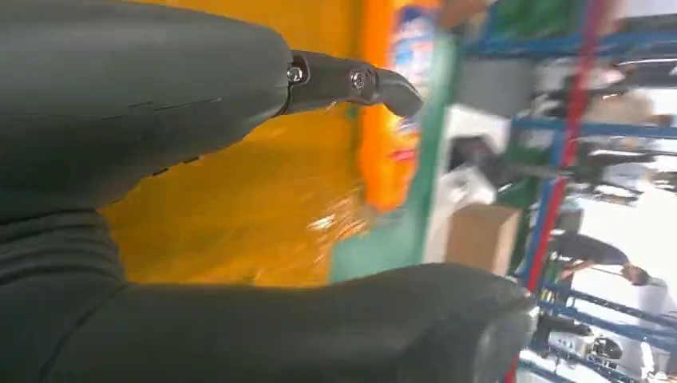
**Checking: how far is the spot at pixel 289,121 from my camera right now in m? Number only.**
0.343

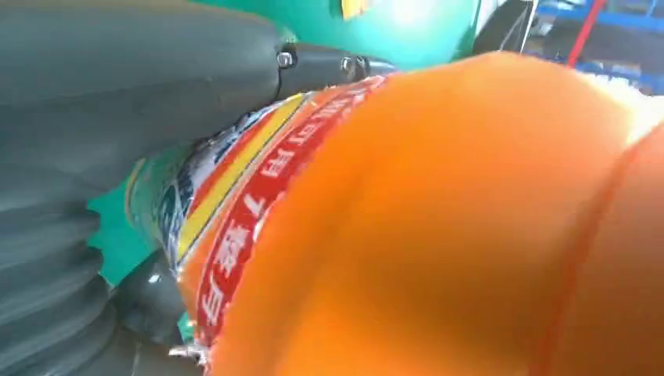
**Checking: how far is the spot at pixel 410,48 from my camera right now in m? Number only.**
0.552

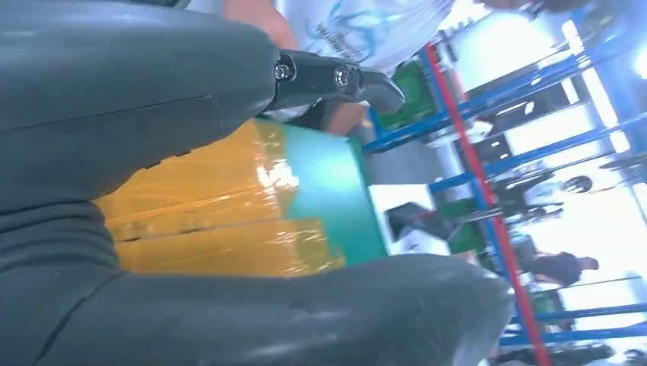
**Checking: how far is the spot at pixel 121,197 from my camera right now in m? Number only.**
0.272

